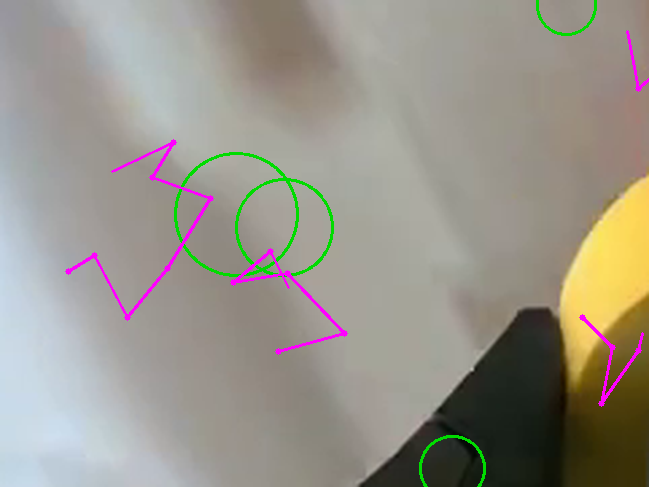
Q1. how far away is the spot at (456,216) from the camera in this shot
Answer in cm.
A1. 15 centimeters

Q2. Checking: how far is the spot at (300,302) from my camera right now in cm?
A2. 17 centimeters

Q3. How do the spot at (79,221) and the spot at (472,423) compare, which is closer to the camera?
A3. The spot at (472,423)

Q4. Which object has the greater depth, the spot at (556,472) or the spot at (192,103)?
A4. The spot at (192,103)

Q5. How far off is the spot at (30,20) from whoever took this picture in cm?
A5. 17 centimeters

